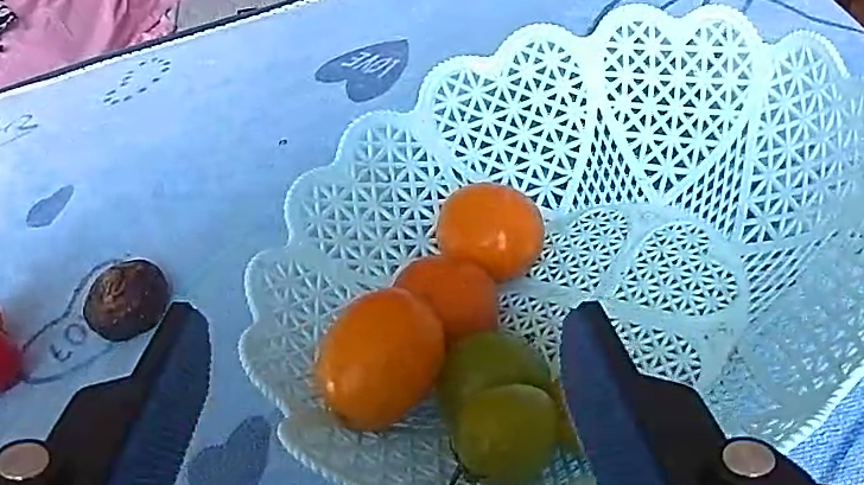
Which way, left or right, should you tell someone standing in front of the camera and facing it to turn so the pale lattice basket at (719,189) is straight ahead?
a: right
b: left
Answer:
b
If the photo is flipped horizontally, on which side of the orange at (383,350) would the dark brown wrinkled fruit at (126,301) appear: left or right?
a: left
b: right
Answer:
b
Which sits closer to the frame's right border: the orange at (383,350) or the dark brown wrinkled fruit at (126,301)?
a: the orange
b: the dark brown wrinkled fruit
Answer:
a
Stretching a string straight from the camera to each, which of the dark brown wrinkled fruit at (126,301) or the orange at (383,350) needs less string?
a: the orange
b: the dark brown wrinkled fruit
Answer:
a
